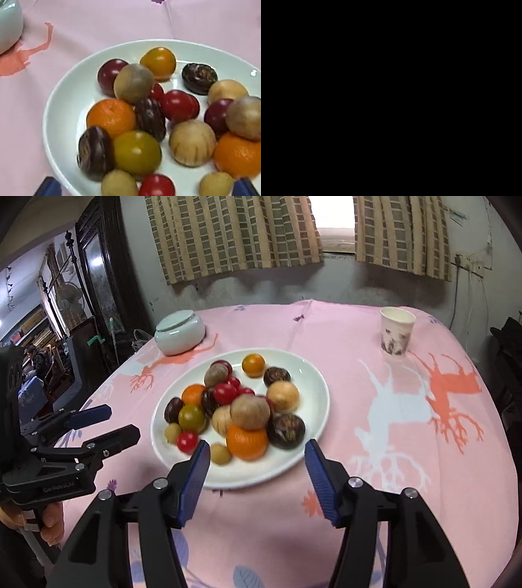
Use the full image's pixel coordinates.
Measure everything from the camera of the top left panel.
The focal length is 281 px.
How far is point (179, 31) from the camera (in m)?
0.421
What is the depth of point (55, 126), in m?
0.250
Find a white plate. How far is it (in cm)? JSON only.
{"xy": [64, 154], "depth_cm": 23.2}
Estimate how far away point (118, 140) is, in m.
0.223
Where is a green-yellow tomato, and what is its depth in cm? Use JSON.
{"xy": [138, 153], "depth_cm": 21.7}
